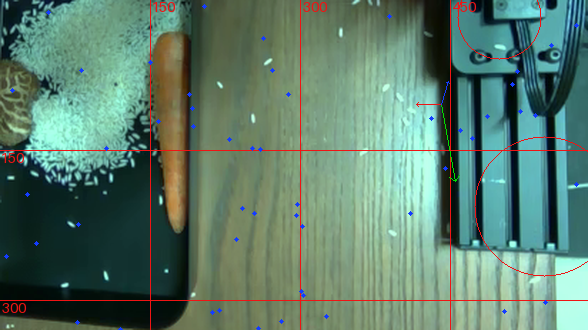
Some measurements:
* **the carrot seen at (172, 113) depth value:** 30.1 centimetres
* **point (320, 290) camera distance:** 31.8 centimetres
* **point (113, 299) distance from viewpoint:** 32.0 centimetres
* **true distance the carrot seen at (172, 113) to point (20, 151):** 13.5 centimetres
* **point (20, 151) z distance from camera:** 33.3 centimetres
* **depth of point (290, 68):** 32.0 centimetres
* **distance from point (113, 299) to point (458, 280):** 22.9 centimetres
